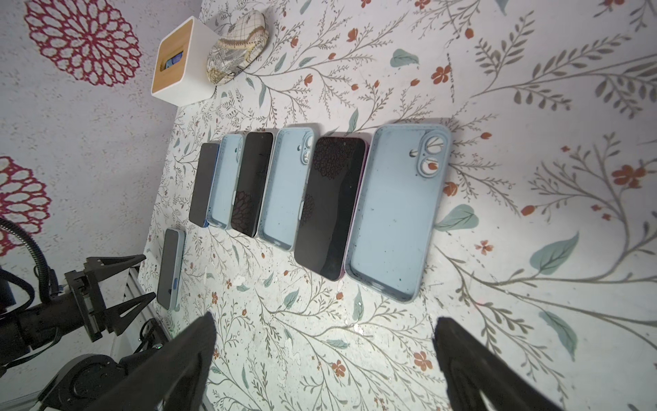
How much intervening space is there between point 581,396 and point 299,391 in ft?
0.79

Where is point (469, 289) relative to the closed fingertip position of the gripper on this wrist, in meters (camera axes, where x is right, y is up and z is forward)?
(0.113, -0.015, 0.086)

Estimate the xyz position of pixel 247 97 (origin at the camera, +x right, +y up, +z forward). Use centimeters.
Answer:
(-13.6, 16.5, 39.5)

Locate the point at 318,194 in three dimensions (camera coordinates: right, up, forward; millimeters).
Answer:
(-9, 6, 267)

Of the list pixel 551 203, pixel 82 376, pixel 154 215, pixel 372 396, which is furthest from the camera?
pixel 154 215

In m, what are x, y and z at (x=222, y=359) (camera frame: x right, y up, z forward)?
(-0.158, -0.226, 0.348)

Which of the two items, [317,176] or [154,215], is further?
[154,215]

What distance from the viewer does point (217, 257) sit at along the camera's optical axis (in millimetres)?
390

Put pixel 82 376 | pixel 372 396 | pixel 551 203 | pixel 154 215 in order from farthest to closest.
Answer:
1. pixel 154 215
2. pixel 82 376
3. pixel 372 396
4. pixel 551 203

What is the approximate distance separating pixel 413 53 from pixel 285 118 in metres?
0.18

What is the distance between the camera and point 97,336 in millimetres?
369

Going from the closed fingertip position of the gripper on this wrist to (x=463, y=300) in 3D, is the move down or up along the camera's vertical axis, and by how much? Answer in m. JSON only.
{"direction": "down", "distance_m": 0.024}

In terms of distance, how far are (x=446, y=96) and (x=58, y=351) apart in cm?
94.8

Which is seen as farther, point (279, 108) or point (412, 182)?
point (279, 108)

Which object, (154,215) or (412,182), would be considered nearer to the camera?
(412,182)

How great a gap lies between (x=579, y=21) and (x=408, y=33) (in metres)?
0.13

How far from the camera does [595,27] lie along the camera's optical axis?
0.16 meters

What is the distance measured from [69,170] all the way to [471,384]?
76.1 centimetres

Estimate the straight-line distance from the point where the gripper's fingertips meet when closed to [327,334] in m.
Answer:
0.18

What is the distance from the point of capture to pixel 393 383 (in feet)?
0.67

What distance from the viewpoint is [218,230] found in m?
0.40

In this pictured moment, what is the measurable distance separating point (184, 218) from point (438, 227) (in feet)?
1.58

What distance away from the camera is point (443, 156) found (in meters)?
0.20

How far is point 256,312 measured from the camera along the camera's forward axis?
1.041ft

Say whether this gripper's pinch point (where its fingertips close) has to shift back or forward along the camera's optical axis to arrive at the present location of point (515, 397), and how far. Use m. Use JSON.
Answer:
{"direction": "back", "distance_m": 0.035}

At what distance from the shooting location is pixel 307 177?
0.917ft

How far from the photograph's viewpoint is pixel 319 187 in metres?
0.27
